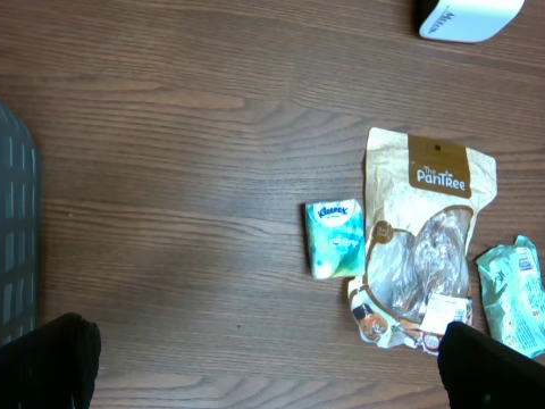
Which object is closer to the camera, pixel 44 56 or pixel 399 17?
pixel 44 56

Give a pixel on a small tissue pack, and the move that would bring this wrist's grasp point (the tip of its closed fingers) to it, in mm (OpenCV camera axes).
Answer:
[335,238], offset (64, -1, 267)

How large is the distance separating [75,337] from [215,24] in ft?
1.21

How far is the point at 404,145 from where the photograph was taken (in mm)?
402

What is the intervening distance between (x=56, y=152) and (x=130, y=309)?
0.554 feet

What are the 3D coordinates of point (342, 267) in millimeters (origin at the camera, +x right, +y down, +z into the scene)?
(68, 62, 362)

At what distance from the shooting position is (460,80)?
0.42 metres

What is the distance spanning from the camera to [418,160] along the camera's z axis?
39.4cm

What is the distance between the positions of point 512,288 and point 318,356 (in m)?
0.22

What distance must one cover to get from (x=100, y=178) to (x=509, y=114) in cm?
46.0

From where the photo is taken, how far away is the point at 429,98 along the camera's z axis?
417mm

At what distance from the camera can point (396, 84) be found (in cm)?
41.2

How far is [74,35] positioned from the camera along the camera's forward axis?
359 mm

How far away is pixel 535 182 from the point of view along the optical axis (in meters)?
0.44

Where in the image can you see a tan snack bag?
(425, 227)

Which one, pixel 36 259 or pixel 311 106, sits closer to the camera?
pixel 36 259

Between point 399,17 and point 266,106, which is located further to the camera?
point 399,17

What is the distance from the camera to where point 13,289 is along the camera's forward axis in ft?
0.89

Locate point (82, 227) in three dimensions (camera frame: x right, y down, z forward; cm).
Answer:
(-18.5, 2.3, 35.4)
